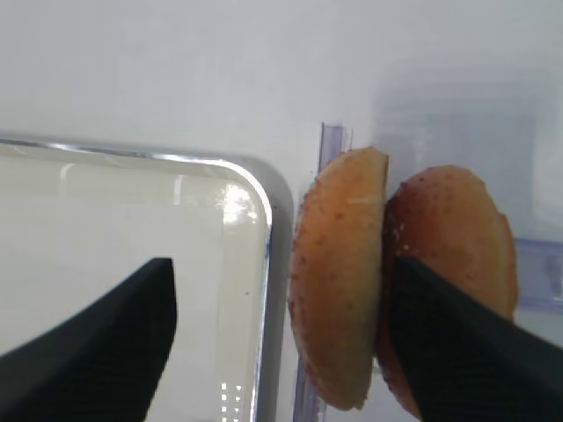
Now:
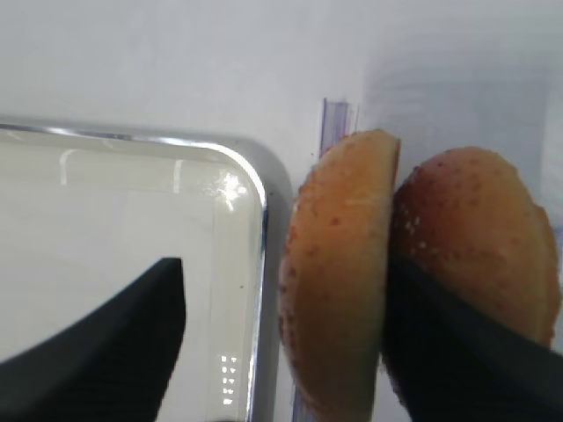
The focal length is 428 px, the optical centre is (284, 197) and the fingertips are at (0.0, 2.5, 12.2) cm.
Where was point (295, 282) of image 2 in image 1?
[305, 268]
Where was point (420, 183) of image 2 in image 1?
[404, 195]
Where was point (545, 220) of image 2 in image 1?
[506, 225]
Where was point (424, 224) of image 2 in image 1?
[407, 230]
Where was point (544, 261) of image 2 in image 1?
[505, 258]
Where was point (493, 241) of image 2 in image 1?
[463, 241]
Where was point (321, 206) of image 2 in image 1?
[327, 204]
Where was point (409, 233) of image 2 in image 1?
[395, 237]
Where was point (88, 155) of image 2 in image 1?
[89, 168]
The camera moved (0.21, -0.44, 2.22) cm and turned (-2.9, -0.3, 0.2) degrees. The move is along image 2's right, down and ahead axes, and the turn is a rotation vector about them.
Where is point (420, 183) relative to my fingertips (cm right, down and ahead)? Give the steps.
In image 1: (404, 195)
Lens distortion: small
Without the rotation = (404, 195) rotated by (2.9, 0.3, -0.2) degrees = (407, 173)
Shift in x = 407 - 420 = -13 px
Pixels from centre = 407 - 284 = 123 px
Depth = (focal length · move right - pixels from centre · move ahead) / shift = (428 · 0.21 - 123 · 2.22) / (-13) = (89.88 - 273.06) / (-13) = -183.18 / (-13) = 14.1 cm
Right of the camera = (x - centre x) · depth / focal length = (420 - 284) · 14.1 / 428 = 4.5 cm
Down from the camera = (y - centre y) · depth / focal length = (183 - 197) · 14.1 / 428 = -0.5 cm
From the fingertips = (right, down, depth) - fingertips = (4.5, -0.5, 14.1) - (0.0, 2.5, 12.2) = (4.5, -3.0, 1.9) cm
Between the fingers? no
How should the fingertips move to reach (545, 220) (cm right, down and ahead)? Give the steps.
In image 1: (506, 225)
Lens distortion: small
Without the rotation = (506, 225) rotated by (2.9, 0.3, -0.2) degrees = (508, 203)
Shift in x = 508 - 545 = -37 px
Pixels from centre = 508 - 284 = 224 px
Depth = (focal length · move right - pixels from centre · move ahead) / shift = (428 · 0.21 - 224 · 2.22) / (-37) = (89.88 - 497.28) / (-37) = -407.4 / (-37) = 11.0 cm
Right of the camera = (x - centre x) · depth / focal length = (545 - 284) · 11.0 / 428 = 6.7 cm
Down from the camera = (y - centre y) · depth / focal length = (220 - 197) · 11.0 / 428 = 0.6 cm
From the fingertips = (right, down, depth) - fingertips = (6.7, 0.6, 11.0) - (0.0, 2.5, 12.2) = (6.7, -1.9, -1.2) cm
Between the fingers? no
